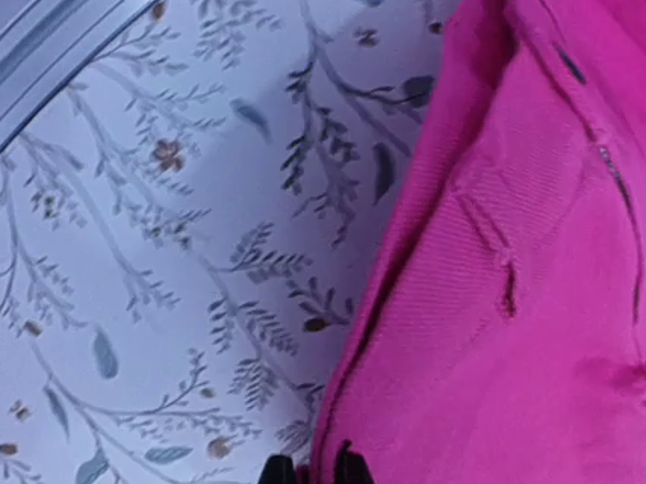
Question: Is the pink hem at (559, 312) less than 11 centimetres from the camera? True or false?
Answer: false

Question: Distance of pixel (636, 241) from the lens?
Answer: 24.1 centimetres

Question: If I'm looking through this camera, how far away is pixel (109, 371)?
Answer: 21.8 centimetres

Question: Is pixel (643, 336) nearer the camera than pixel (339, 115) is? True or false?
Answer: false

